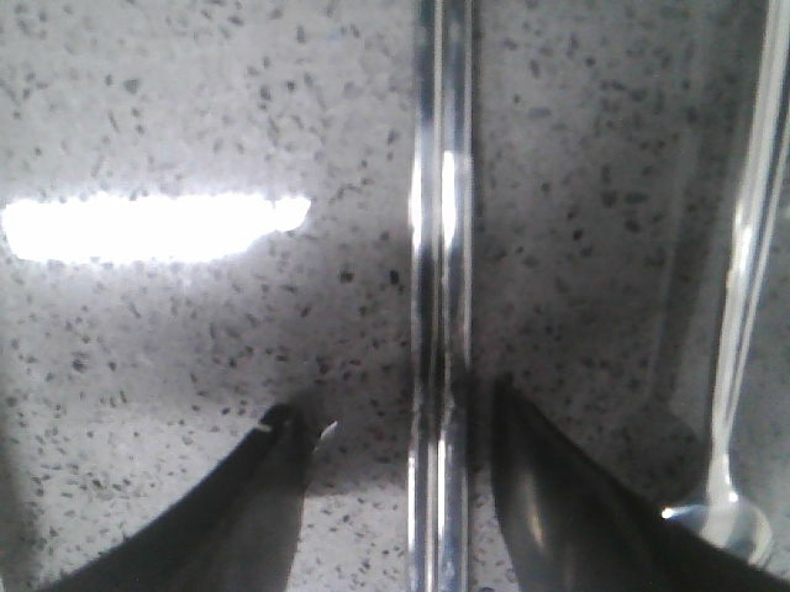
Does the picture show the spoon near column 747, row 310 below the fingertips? Nope
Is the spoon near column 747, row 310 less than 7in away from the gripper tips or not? Yep
